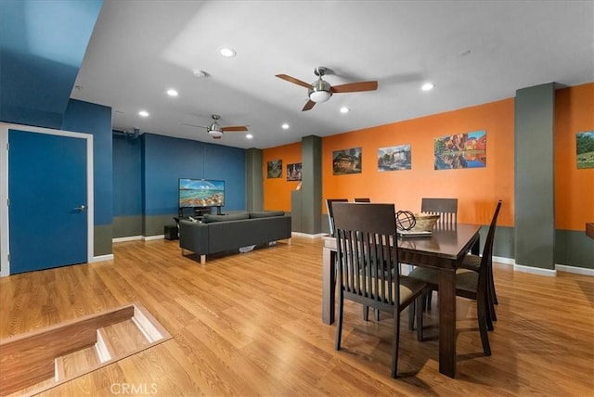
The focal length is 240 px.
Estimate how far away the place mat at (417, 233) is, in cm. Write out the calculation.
Edge pixels: (397, 234), (432, 234)
Actual size ≈ 28.7 cm
Size in the image = 432 - 397 = 35 px
Distance from the camera = focal length × actual size / size in the image = 240 × 28.7 / 35 = 196.8 cm
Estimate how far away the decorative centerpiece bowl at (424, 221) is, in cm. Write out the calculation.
Edge pixels: (414, 217), (439, 217)
Actual size ≈ 22.2 cm
Size in the image = 439 - 414 = 25 px
Distance from the camera = focal length × actual size / size in the image = 240 × 22.2 / 25 = 213.1 cm
